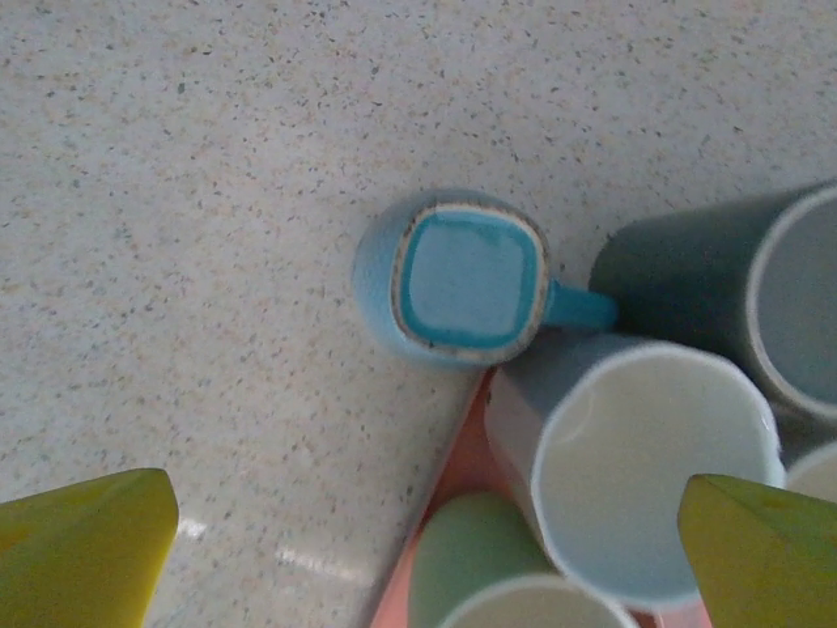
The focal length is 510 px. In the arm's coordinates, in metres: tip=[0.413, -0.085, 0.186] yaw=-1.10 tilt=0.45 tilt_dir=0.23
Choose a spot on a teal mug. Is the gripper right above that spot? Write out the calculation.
Teal mug: pixel (470, 278)
Where the gripper would land: (389, 368)
Error right in the picture ~ 0.021 m
Error up in the picture ~ 0.043 m
Picture right, in the arm's axes = (cos(yaw), sin(yaw)) = (cos(-1.10), sin(-1.10)) = (0.454, -0.891)
Picture up, in the arm's axes = (-sin(yaw), cos(yaw)) = (0.891, 0.454)
Move = error right * picture right + error up * picture up = 0.021 * (0.454, -0.891) + 0.043 * (0.891, 0.454) = (0.048, 0.001) m
Goal = tip + move = (0.413, -0.085) + (0.048, 0.001) = (0.461, -0.084) m
Length of the move = sqrt(0.048**2 + 0.001**2) = 0.048 m
Lined up (within 0.02 m)? 0.048 >= 0.02, so no
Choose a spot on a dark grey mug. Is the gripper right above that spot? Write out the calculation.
Dark grey mug: pixel (733, 301)
Where the gripper would land: (389, 368)
Error right in the picture ~ 0.104 m
Error up in the picture ~ 0.035 m
Picture right, in the arm's axes = (cos(yaw), sin(yaw)) = (cos(-1.10), sin(-1.10)) = (0.454, -0.891)
Picture up, in the arm's axes = (-sin(yaw), cos(yaw)) = (0.891, 0.454)
Move = error right * picture right + error up * picture up = 0.104 * (0.454, -0.891) + 0.035 * (0.891, 0.454) = (0.078, -0.077) m
Goal = tip + move = (0.413, -0.085) + (0.078, -0.077) = (0.491, -0.162) m
Length of the move = sqrt(0.078**2 + (-0.077)**2) = 0.110 m
Lined up (within 0.02 m)? 0.110 >= 0.02, so no
